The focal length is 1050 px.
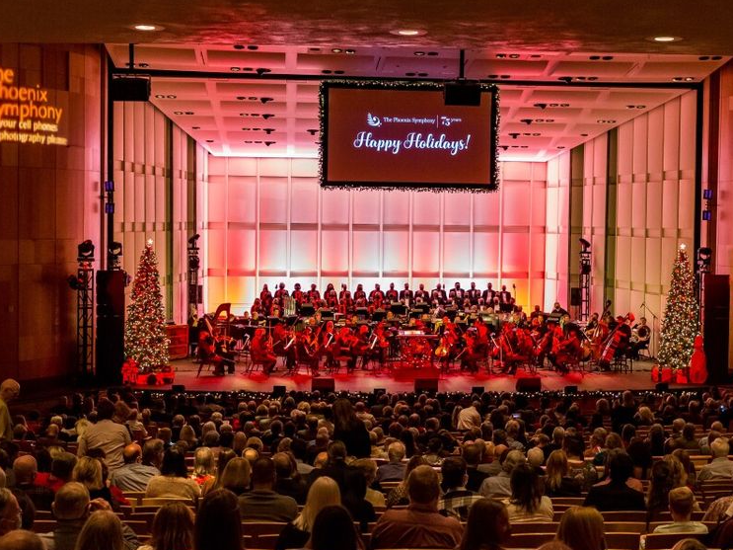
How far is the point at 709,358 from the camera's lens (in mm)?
18421

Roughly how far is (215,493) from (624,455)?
320 cm

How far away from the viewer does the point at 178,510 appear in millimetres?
4393

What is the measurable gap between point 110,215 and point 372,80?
552 centimetres

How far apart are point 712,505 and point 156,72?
50.4 ft

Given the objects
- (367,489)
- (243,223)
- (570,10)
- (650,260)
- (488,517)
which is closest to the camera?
(488,517)

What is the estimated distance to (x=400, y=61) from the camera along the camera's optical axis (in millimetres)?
18711

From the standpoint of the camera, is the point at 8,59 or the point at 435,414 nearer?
the point at 435,414

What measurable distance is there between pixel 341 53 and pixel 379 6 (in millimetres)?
10472

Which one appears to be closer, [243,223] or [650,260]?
[650,260]

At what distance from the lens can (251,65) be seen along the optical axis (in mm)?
19025

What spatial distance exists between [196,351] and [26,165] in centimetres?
551

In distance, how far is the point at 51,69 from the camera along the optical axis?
17537 millimetres

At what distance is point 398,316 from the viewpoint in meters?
21.5

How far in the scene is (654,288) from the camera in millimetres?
22215

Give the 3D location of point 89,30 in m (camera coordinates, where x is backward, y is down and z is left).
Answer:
(-9.15, -2.12, 2.39)

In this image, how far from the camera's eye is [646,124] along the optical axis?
22.6 metres

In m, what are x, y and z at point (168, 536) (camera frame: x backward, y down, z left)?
(-4.38, 1.08, 0.81)

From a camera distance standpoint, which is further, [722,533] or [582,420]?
[582,420]

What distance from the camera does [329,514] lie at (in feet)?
11.7

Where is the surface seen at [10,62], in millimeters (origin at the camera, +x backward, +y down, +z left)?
(-16745, -3343, 5598)

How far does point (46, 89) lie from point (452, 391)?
8.30 m

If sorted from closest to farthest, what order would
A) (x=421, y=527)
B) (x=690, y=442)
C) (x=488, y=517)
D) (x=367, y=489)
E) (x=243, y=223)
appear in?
(x=488, y=517) → (x=421, y=527) → (x=367, y=489) → (x=690, y=442) → (x=243, y=223)
